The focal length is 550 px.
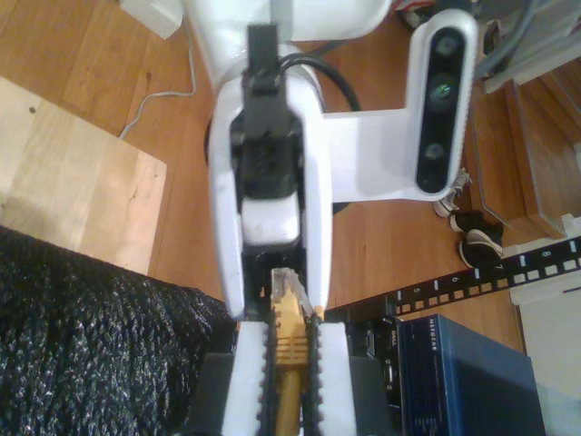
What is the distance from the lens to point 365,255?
2.41 metres

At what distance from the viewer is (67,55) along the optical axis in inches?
64.06

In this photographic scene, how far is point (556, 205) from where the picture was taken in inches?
128.30

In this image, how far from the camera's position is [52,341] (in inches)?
18.55

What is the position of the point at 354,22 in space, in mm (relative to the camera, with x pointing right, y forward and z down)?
(42, 409, -143)

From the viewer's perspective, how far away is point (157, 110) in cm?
181.1

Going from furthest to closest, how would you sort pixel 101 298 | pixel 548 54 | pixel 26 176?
pixel 548 54, pixel 26 176, pixel 101 298

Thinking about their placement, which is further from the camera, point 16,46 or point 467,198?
point 467,198

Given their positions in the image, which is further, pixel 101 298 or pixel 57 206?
pixel 57 206

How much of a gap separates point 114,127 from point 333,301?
40.67 inches

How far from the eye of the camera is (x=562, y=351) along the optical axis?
290.9 centimetres

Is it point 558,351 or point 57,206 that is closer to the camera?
point 57,206

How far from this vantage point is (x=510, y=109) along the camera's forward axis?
3399 mm

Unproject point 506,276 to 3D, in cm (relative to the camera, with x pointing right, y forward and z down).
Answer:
(18.6, 49.6, 5.4)

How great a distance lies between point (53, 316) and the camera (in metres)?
0.48

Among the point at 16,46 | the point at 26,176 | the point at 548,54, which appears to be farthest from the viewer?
the point at 548,54

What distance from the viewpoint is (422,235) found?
283.3 centimetres

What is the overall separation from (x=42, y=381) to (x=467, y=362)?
386 mm

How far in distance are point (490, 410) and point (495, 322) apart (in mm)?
2586

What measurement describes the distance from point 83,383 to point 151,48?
159.5 cm

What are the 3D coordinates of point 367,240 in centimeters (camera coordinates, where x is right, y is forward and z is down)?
(31.1, 244.7, 10.7)

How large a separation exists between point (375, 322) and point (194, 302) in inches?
7.58

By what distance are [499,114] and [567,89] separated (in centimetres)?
50.3
